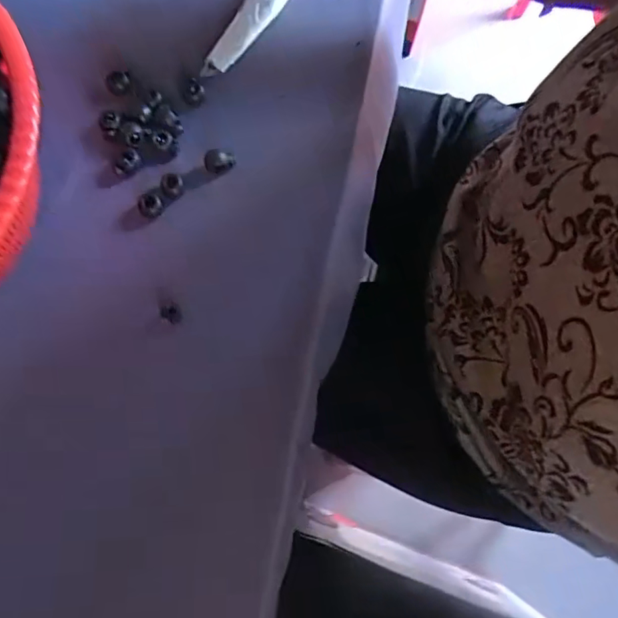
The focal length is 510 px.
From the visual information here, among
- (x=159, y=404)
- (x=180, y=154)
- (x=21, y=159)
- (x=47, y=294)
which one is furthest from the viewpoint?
(x=159, y=404)

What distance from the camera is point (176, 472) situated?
41.8cm

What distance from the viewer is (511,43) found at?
94.1cm

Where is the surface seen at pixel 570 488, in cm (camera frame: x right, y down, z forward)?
(11.8, 8.1, 23.2)

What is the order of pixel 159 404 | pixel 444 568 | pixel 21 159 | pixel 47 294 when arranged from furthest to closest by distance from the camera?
1. pixel 444 568
2. pixel 159 404
3. pixel 47 294
4. pixel 21 159

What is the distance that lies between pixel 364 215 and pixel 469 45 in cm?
73.0

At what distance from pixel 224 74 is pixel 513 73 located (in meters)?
0.851

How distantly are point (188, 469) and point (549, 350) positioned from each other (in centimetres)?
30.1

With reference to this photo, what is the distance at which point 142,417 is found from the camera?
41.7cm

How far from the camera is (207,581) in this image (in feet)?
1.299

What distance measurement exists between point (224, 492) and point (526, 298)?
0.948 feet

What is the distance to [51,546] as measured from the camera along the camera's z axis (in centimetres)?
39.2

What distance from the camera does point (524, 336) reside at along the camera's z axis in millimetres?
241

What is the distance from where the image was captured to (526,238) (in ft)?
0.804

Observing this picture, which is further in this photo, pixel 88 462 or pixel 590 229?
pixel 88 462

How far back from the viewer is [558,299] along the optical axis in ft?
0.735

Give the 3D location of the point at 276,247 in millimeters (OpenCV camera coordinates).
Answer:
(-23, -43, 359)

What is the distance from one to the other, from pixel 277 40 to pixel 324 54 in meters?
0.033

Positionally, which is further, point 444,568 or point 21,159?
point 444,568

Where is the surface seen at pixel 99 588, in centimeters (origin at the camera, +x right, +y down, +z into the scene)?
(-15.7, 20.9, 38.5)

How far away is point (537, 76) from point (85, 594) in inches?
43.48

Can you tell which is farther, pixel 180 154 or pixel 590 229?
pixel 180 154

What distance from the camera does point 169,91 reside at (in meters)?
0.340
